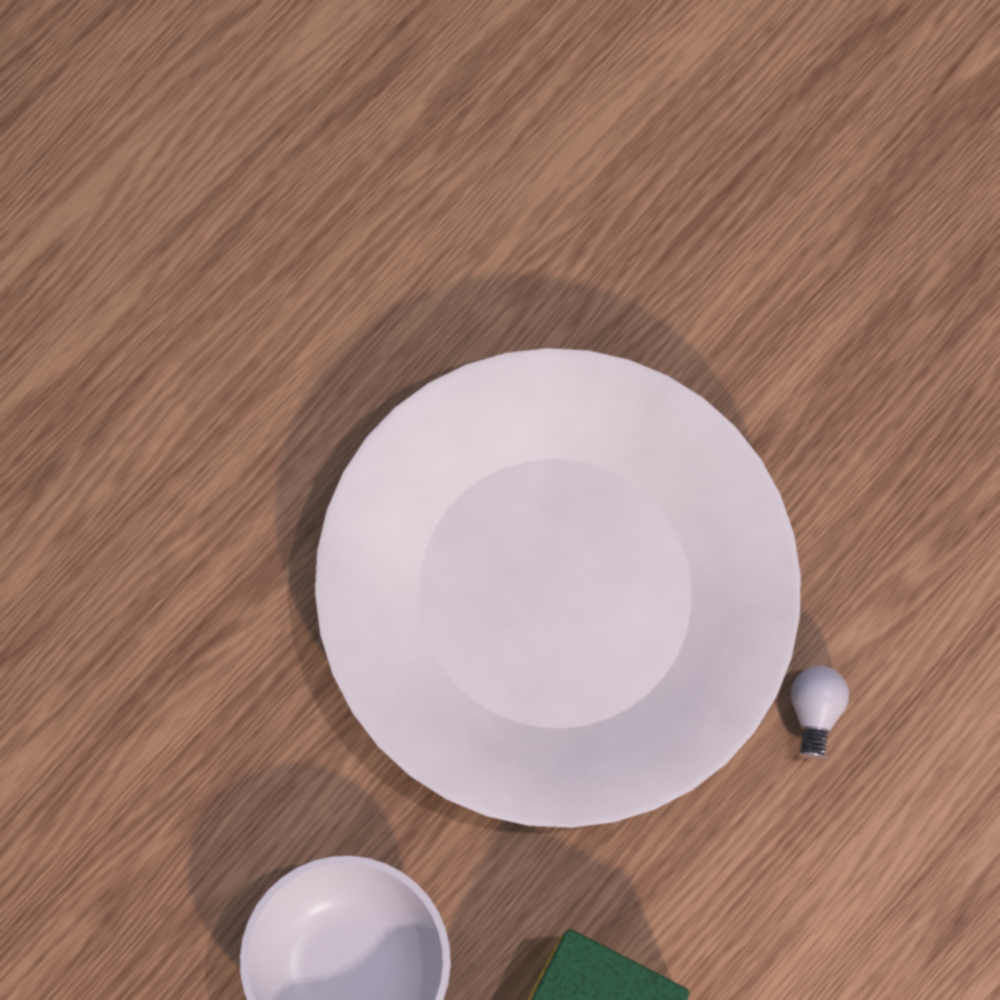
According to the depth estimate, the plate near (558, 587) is 1.34 metres from the camera.
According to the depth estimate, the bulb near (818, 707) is 1.32 metres from the camera.
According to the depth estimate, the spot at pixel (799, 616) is 1.33 metres from the camera.
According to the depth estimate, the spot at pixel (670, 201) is 1.39 metres from the camera.
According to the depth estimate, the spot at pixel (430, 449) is 1.34 metres from the camera.
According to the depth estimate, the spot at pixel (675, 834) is 1.33 metres from the camera.
